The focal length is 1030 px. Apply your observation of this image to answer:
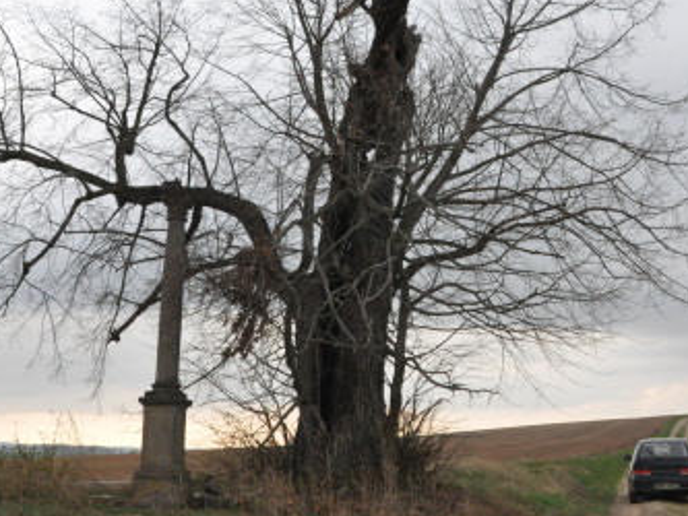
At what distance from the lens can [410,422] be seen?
17183mm

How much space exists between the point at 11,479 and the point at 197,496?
268 cm

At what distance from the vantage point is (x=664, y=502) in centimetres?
2496

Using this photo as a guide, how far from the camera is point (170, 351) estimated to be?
15993 millimetres

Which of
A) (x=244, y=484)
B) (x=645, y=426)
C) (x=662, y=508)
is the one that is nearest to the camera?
(x=244, y=484)

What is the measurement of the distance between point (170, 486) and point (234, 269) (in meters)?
3.31

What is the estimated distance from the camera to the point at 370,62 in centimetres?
1699

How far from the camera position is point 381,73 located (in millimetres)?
16810

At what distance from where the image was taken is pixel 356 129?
52.7 feet

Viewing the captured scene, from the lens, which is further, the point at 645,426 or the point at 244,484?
the point at 645,426

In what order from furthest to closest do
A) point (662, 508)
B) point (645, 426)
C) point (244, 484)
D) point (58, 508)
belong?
point (645, 426), point (662, 508), point (244, 484), point (58, 508)

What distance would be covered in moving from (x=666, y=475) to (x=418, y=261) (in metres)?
11.4

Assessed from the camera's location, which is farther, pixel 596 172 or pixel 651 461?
pixel 651 461

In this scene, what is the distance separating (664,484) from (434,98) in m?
12.9

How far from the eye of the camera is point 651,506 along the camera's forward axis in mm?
23824

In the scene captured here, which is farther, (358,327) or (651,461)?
(651,461)

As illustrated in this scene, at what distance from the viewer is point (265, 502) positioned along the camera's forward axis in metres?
14.6

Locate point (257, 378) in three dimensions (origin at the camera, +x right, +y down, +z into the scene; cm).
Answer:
(-130, 184, 1609)

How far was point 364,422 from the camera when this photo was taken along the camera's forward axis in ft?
54.6

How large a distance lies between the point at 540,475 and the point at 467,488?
8.51 metres

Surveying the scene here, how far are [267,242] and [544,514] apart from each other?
340 inches

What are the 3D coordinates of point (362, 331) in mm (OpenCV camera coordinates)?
(307, 1163, 16574)

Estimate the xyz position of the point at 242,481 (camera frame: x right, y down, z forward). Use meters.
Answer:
(-1.50, 3.36, 15.93)
